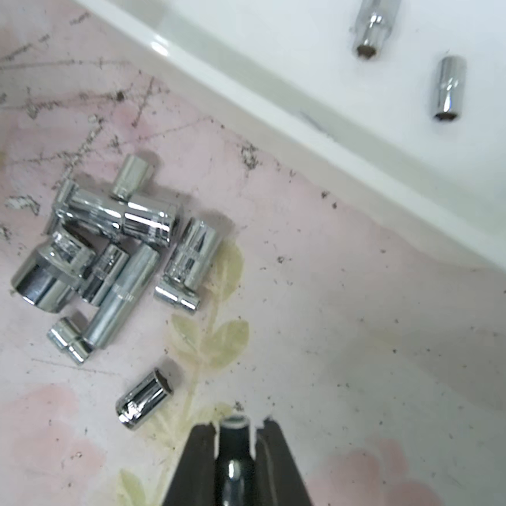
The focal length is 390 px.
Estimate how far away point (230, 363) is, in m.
0.170
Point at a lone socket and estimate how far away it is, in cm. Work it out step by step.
Position in the image: (147, 399)
Opposite edges: (120, 421), (164, 377)
Apparent size = sqrt((164 - 120)**2 + (421 - 377)**2) = 62 px
Real size ~ 2.6 cm
Distance from the camera = focal length * real size / apparent size = 390 * 2.6 / 62 = 16.4 cm
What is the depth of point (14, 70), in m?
0.199
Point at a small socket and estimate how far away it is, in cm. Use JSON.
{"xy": [234, 474], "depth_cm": 8.4}
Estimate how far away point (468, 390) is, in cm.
16.3
